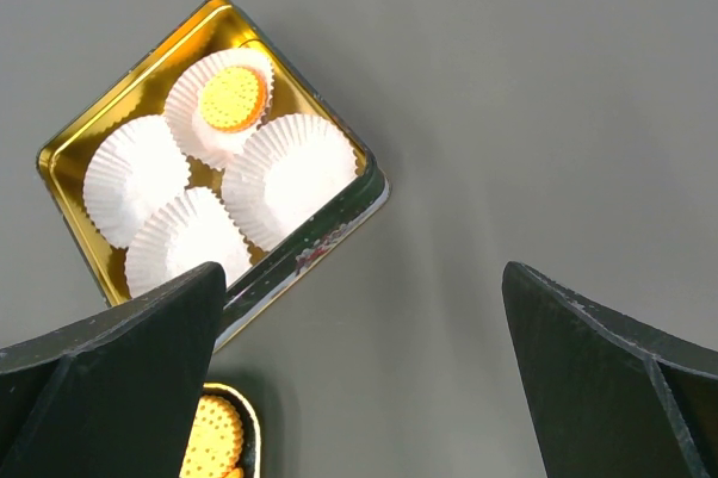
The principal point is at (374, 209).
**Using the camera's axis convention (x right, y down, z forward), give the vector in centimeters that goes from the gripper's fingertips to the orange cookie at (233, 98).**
(-9.4, -9.7, 17.5)

